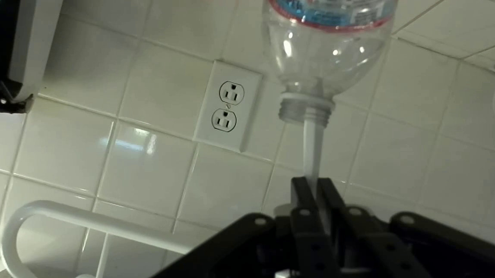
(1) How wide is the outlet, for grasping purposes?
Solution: Roughly 2.8 inches.
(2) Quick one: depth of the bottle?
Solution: Roughly 6.0 inches.
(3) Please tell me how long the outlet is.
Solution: Roughly 4.4 inches.
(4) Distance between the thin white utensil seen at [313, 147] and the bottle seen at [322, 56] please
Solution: Roughly 1.8 inches.
